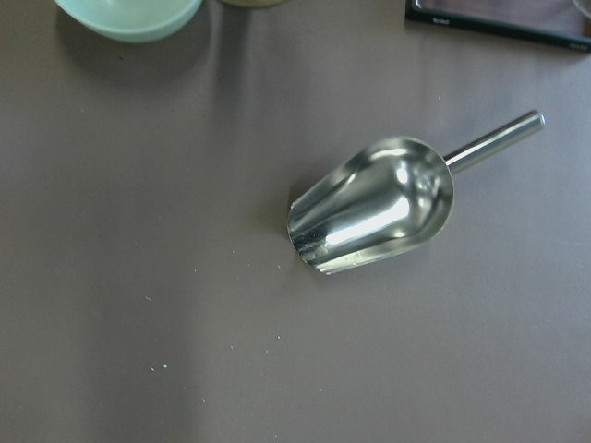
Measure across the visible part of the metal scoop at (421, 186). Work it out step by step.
Actual size ≈ 8.7 cm
Endpoints: (387, 138), (445, 220)
Apparent size = √((445 − 387)² + (220 − 138)²) = 100 px
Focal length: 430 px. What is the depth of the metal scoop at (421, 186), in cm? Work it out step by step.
Distance from the camera = focal length × actual size / apparent size = 430 × 8.7 / 100 = 37.4 cm
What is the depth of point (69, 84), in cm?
38.0
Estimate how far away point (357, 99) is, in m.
0.412
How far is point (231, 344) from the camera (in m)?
0.384
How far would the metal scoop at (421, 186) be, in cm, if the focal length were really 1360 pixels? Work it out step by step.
Distance from the camera = focal length × actual size / apparent size = 1360 × 8.7 / 100 = 118.3 cm
